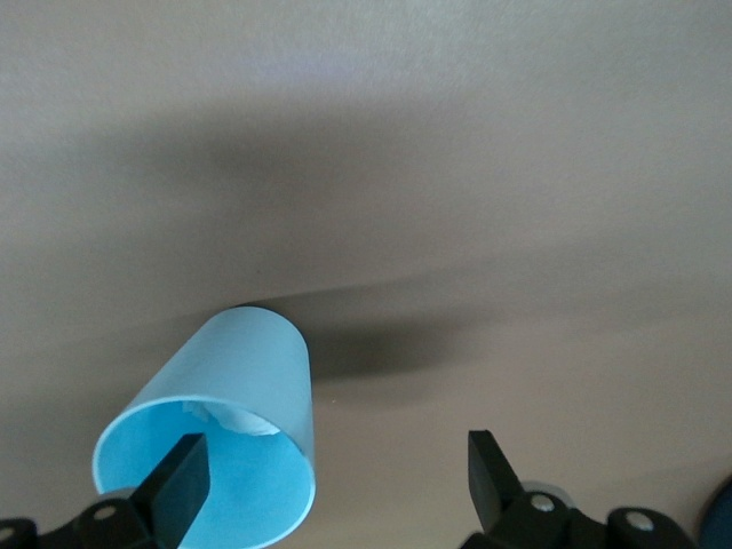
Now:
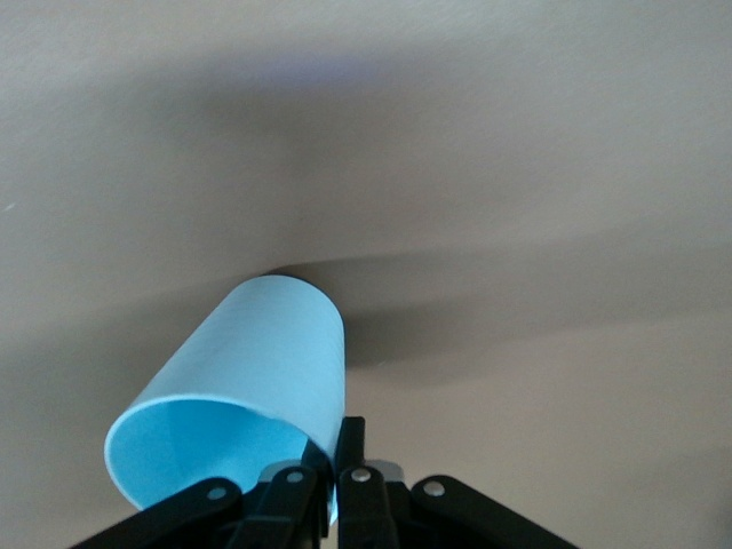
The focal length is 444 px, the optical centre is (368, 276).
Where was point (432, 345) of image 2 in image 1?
[395, 369]
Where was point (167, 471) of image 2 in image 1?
hidden
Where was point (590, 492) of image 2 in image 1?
hidden
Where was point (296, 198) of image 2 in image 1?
[268, 237]
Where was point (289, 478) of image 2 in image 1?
on the gripper
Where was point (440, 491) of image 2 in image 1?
on the gripper
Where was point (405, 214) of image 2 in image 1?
[365, 250]
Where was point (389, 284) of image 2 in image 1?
[353, 313]
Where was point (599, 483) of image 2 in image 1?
hidden
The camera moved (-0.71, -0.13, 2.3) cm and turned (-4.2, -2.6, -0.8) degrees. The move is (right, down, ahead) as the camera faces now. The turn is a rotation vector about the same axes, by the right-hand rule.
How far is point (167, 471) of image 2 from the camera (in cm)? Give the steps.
In image 1: hidden, so can't triangulate
Estimated depth: about 15.5 cm
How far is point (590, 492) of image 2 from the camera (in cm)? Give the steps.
In image 1: hidden, so can't triangulate
Estimated depth: about 27.0 cm
